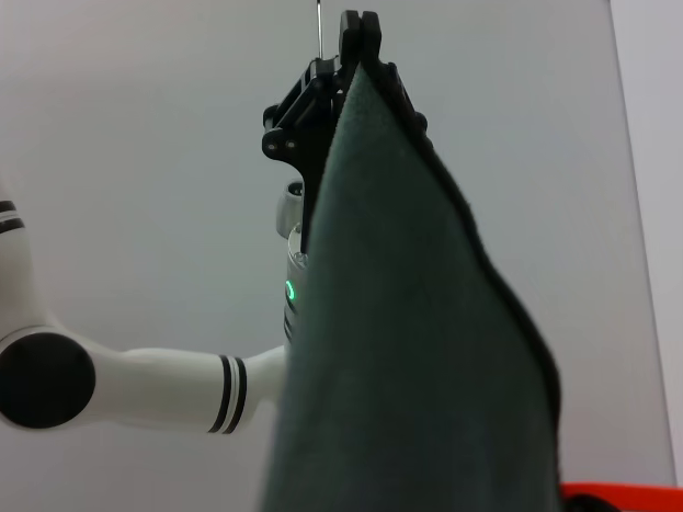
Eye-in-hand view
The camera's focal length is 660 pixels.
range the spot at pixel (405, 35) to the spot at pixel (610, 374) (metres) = 0.474
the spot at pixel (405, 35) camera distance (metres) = 0.814
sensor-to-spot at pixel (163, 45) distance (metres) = 0.760
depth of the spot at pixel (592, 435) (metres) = 0.764
